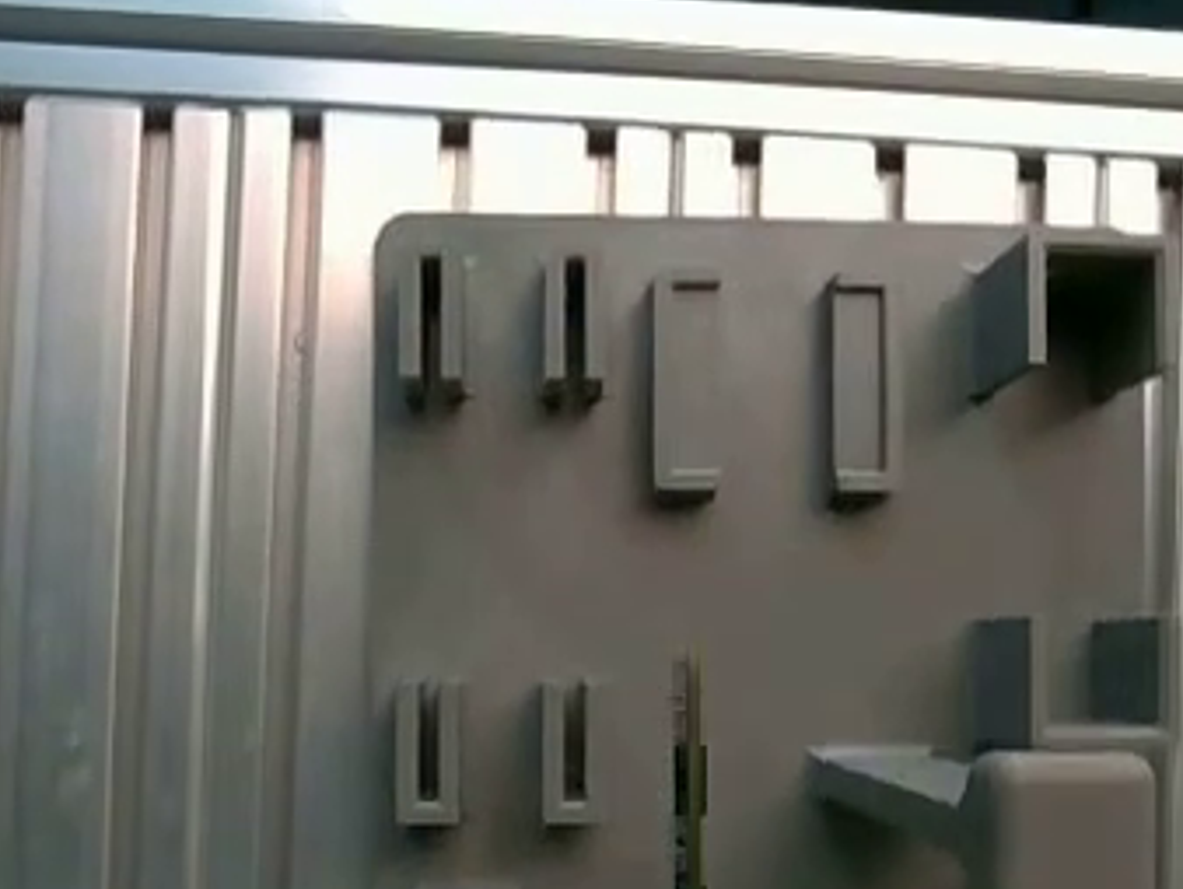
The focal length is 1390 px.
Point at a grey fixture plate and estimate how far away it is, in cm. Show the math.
Location: (551, 554)
Endpoints: (372, 628), (1086, 628)
Size in pixels = 1086 − 372 = 714 px
True size ≈ 19.0 cm
Distance from the camera = focal length × true size / size in pixels = 1390 × 19.0 / 714 = 37.0 cm
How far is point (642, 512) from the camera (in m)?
0.366
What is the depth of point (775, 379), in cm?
36.8
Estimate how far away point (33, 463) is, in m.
0.363
